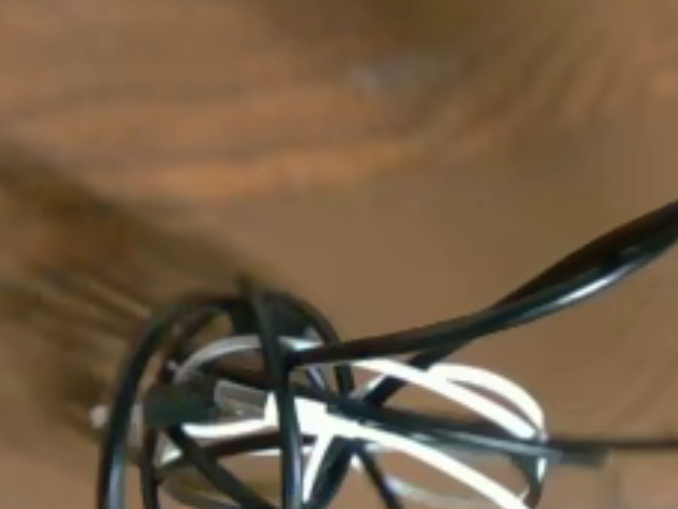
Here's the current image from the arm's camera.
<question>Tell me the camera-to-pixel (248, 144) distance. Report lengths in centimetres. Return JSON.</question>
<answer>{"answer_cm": 39.9}</answer>
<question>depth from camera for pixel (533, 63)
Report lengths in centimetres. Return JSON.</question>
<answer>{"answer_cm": 55.6}</answer>
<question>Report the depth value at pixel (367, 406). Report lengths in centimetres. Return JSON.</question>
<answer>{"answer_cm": 24.4}</answer>
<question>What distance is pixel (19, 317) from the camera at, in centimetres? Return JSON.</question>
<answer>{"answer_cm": 31.4}</answer>
